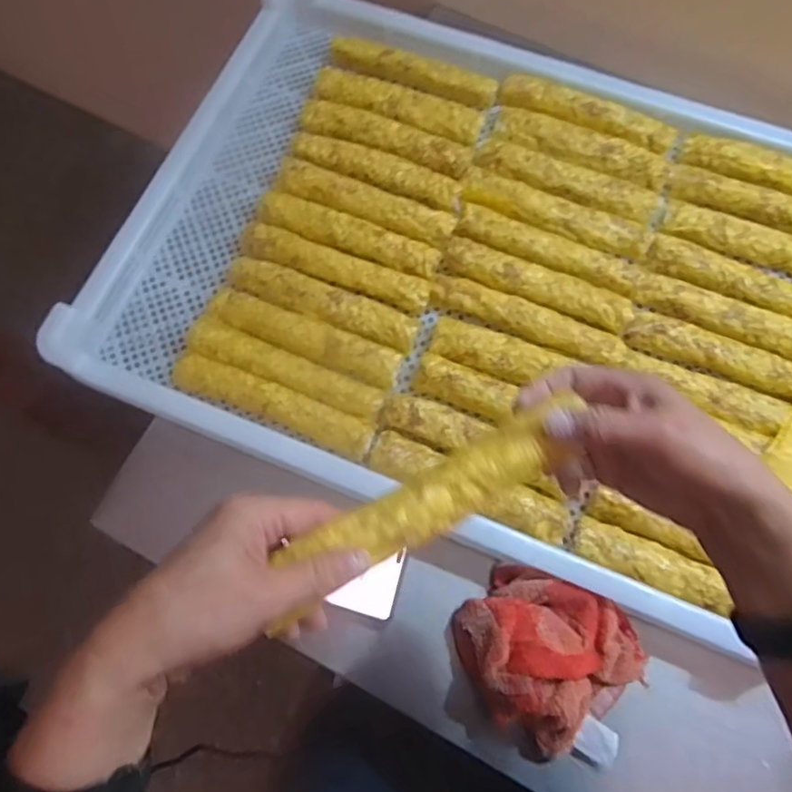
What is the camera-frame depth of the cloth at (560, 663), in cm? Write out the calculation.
Opposite edges: (492, 566), (618, 697)
Physical size across the view ≈ 16.1 cm
Size in pixels = √((618 − 492)² + (697 − 566)²) = 182 px
Focal length ≈ 610 px
Distance = focal length × physical size ÷ size in pixels = 610 × 16.1 ÷ 182 = 54.0 cm
